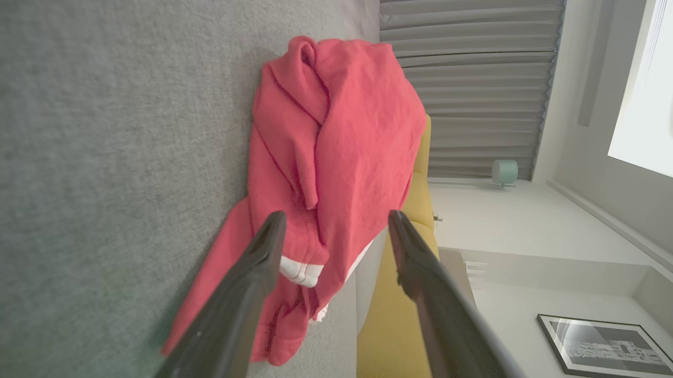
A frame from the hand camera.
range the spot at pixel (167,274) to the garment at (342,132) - 10 centimetres
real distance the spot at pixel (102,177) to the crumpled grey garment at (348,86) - not in the image
